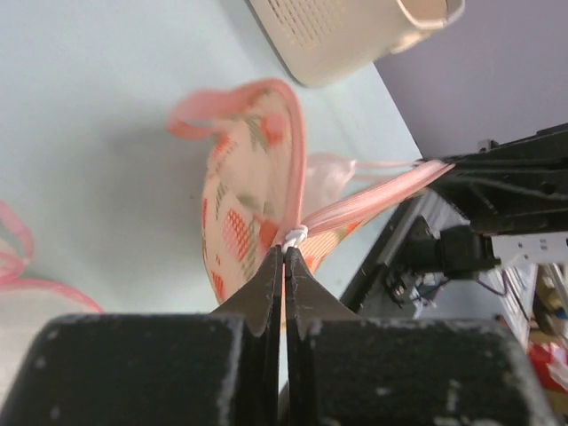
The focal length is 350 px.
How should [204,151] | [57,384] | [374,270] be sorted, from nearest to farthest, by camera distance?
[57,384], [204,151], [374,270]

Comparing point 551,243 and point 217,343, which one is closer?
point 217,343

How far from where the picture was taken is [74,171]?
318 millimetres

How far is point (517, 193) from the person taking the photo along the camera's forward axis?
23.8 cm

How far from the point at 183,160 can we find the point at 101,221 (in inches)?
4.40

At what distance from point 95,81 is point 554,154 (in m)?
0.397

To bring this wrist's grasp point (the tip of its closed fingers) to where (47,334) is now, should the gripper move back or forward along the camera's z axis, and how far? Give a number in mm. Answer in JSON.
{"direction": "back", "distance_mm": 115}

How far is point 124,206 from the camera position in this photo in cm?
34.0

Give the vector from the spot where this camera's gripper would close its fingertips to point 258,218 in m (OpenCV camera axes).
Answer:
(-0.014, -0.016, 0.042)

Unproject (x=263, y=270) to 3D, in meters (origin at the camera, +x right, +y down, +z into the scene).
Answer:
(-0.008, 0.018, 0.115)

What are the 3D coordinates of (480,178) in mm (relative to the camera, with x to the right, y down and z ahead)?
(133, -25, 236)

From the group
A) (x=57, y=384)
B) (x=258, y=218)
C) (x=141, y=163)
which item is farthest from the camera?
(x=141, y=163)

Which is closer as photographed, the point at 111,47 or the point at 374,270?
the point at 111,47

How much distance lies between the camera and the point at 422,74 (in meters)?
0.744

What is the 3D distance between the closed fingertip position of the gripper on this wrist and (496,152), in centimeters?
17.2

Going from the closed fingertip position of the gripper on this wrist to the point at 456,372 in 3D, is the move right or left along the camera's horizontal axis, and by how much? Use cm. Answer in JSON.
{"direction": "right", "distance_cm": 1.7}

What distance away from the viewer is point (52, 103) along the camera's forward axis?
31.7 cm

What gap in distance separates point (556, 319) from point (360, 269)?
1.409 m

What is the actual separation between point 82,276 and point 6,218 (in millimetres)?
74

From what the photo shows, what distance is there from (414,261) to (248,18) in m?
0.480

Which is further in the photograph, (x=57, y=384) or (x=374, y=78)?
(x=374, y=78)

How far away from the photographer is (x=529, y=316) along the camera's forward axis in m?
1.018

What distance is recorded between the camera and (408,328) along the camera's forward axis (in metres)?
0.034

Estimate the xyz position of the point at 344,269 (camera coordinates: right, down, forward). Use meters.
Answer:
(0.089, 0.082, 0.533)

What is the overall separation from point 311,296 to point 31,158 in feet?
1.036

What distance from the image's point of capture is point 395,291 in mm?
586

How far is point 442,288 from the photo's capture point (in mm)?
707
